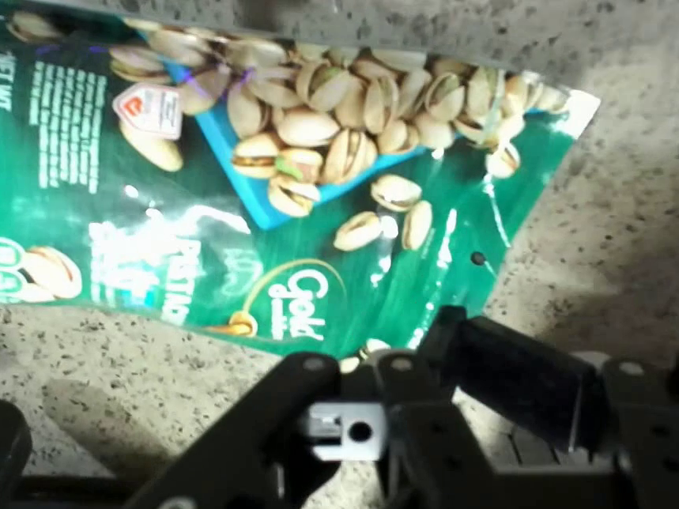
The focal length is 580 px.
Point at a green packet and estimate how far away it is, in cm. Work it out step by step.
Location: (267, 190)
Endpoints: (235, 342), (273, 38)
Apparent size = √((273 − 235)² + (342 − 38)²) = 306 px
True size ≈ 10.8 cm
Distance = focal length × true size ÷ apparent size = 580 × 10.8 ÷ 306 = 20.5 cm
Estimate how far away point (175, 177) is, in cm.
18.1
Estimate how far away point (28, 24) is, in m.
0.168
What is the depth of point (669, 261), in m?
0.255
